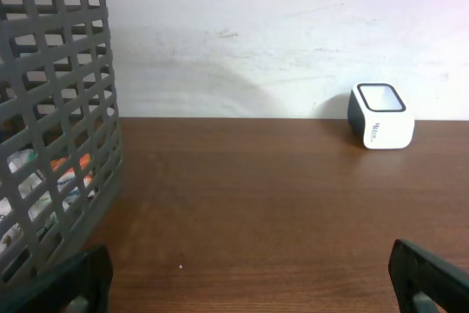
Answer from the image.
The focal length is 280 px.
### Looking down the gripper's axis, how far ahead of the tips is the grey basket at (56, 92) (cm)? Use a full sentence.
Counting only the direction the gripper points, the grey basket at (56, 92) is ahead of the jaw tips by 12.4 cm.

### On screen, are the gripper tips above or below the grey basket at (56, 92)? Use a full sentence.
In the picture, the gripper tips are below the grey basket at (56, 92).

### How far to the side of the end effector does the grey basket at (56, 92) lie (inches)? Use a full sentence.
The left/right displacement of the grey basket at (56, 92) relative to the tool tip is 5.4 in left.

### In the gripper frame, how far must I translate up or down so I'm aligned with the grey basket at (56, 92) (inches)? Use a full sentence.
The up/down move of the end effector in its own frame that lines it up with the grey basket at (56, 92) is 1.1 in up.

